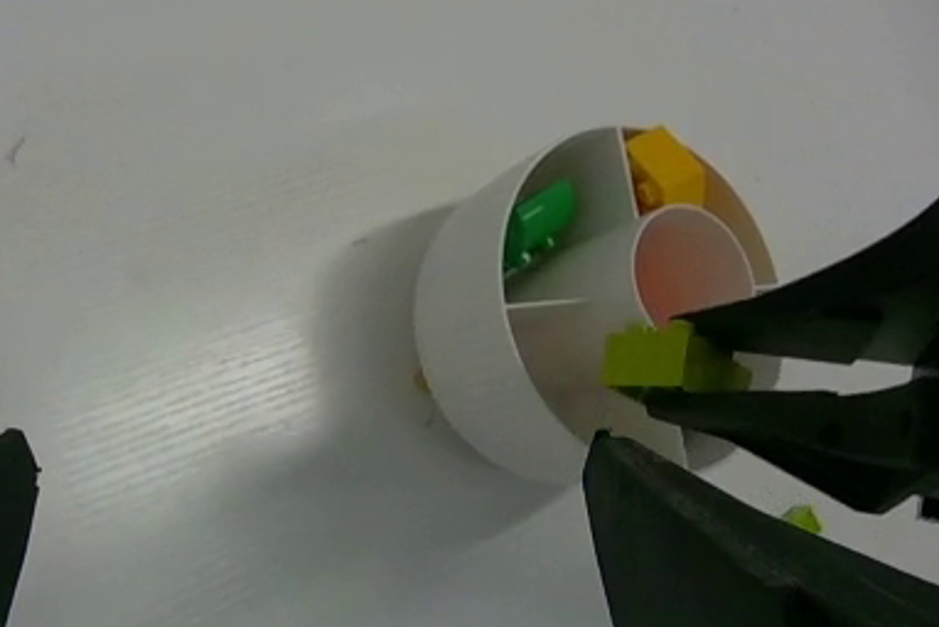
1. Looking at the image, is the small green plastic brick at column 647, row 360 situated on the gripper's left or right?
right
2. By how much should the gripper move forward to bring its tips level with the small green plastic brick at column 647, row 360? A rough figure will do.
13 centimeters
